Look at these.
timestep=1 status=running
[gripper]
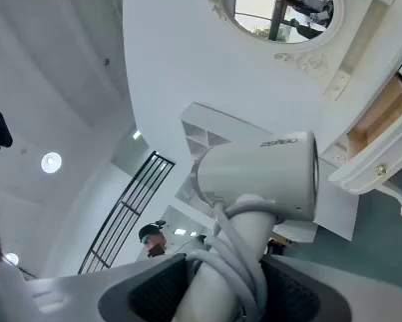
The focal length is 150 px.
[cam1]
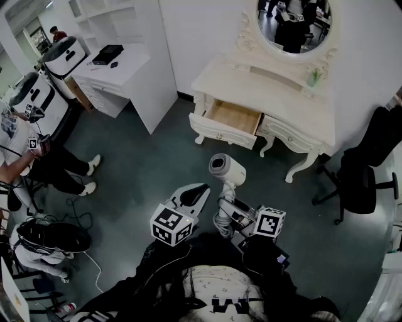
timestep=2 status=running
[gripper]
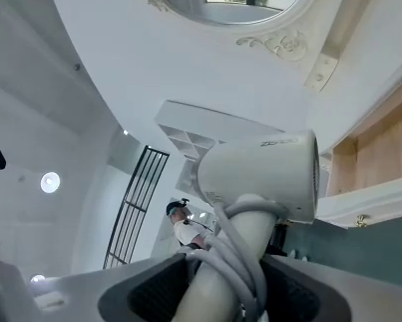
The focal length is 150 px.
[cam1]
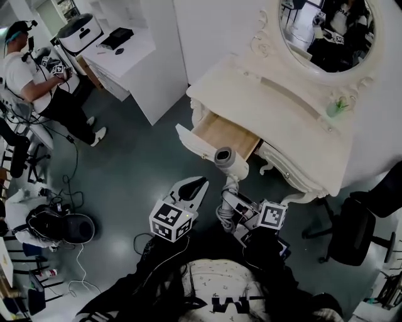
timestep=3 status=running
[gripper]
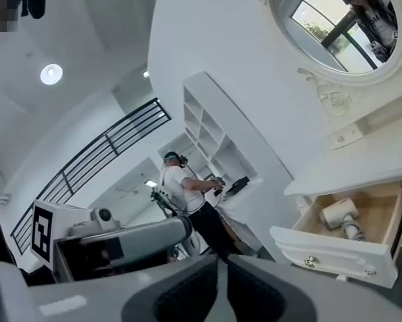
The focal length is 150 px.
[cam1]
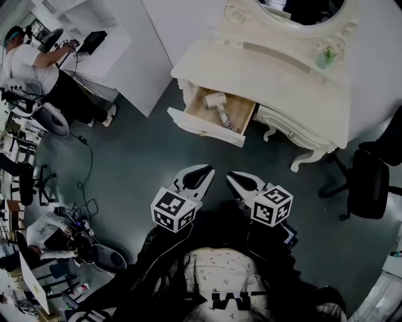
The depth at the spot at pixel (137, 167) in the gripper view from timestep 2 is 3.81 metres.
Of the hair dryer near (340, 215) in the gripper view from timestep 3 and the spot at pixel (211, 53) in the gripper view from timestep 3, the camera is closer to the hair dryer near (340, 215) in the gripper view from timestep 3.
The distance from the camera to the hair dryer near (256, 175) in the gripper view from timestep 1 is 0.09 metres.
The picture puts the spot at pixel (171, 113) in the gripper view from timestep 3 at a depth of 3.25 metres.
